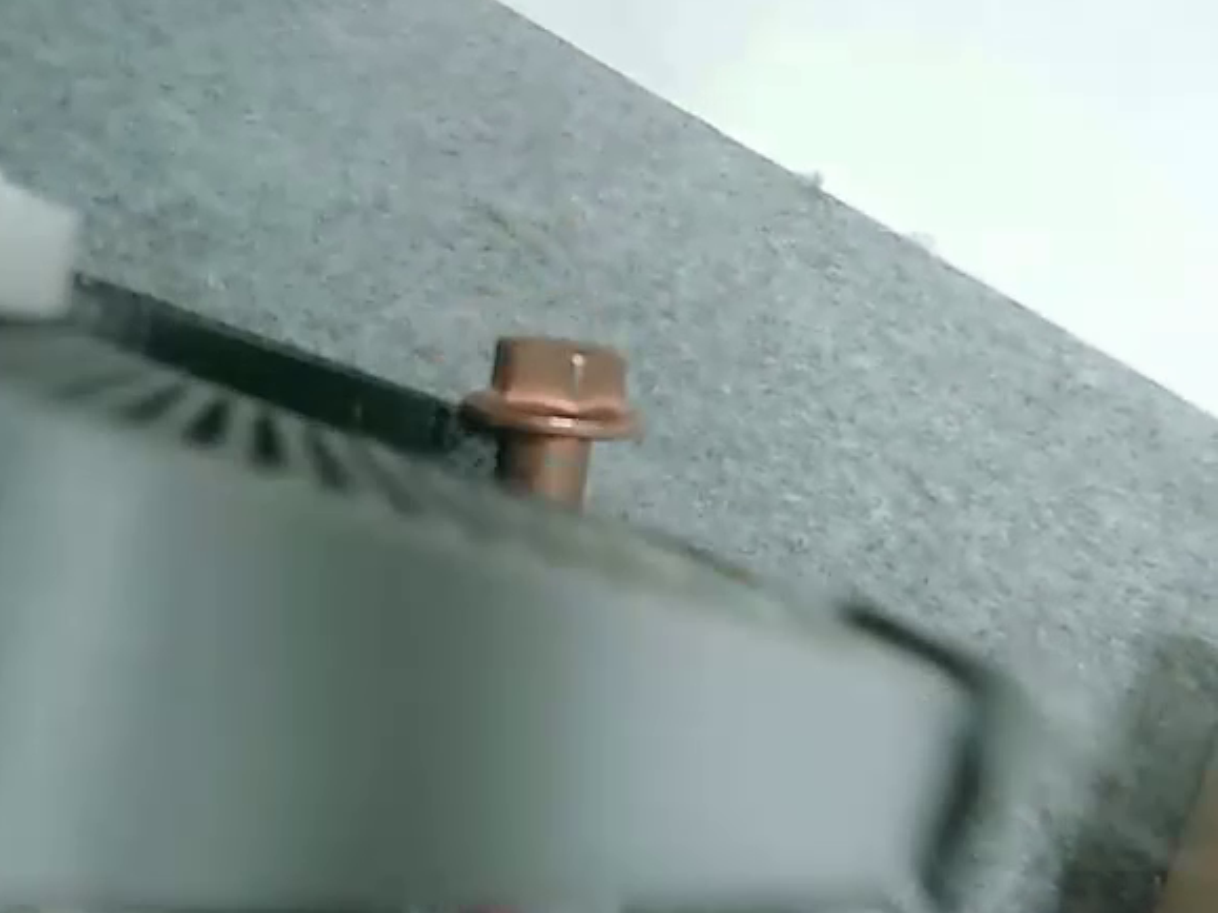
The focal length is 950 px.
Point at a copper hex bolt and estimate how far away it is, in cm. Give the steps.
Pixel: (556, 398)
Endpoints: (529, 491), (573, 344)
Span in pixels = √((573 - 529)² + (491 - 344)²) = 153 px
Real span ≈ 1.8 cm
Distance = focal length × real span / span in pixels = 950 × 1.8 / 153 = 11.2 cm
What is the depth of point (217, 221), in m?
0.350
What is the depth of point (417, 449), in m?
0.121
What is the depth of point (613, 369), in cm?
10.7
